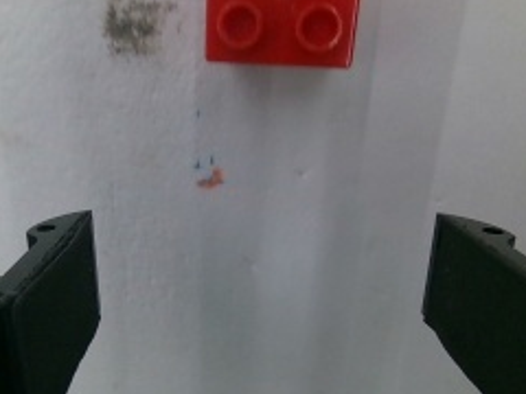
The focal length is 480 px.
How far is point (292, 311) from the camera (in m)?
0.17
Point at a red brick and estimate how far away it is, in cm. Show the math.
Pixel: (283, 9)
Endpoints: (207, 12), (356, 12)
Size in pixels = 356 - 207 = 149 px
Actual size ≈ 3.1 cm
Distance from the camera = focal length * actual size / size in pixels = 480 * 3.1 / 149 = 10.0 cm
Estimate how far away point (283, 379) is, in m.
0.17
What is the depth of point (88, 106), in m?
0.15
